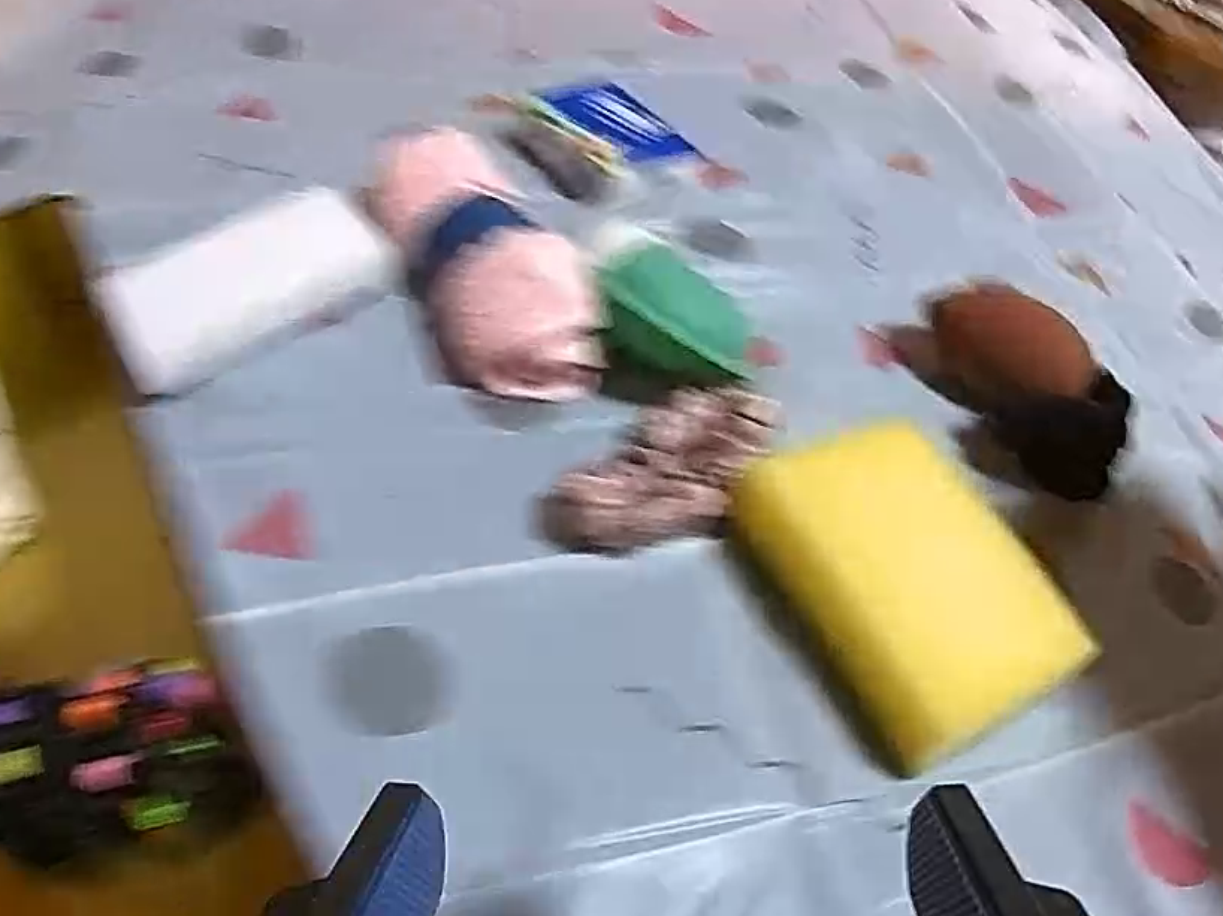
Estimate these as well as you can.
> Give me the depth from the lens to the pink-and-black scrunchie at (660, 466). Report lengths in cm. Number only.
27.5
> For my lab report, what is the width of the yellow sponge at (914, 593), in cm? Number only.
10.0
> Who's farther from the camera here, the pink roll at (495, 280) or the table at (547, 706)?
pink roll
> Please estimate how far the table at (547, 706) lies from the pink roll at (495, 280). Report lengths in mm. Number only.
137
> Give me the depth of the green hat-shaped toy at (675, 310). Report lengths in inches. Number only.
11.4
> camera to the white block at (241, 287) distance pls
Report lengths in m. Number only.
0.277
